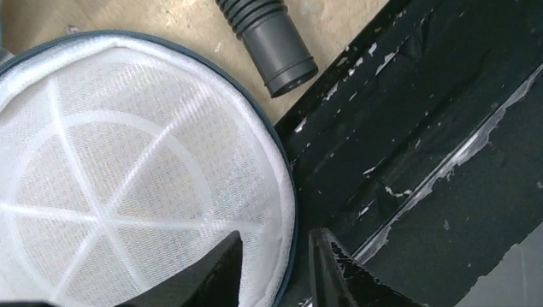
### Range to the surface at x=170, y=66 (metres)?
0.163 metres

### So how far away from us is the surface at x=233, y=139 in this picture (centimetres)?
16.4 centimetres

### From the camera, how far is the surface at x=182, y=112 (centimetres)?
16.3 centimetres

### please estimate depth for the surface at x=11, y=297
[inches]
7.2 inches

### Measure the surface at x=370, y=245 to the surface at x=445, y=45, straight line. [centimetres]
9.5 centimetres

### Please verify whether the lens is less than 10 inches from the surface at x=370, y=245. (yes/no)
Yes

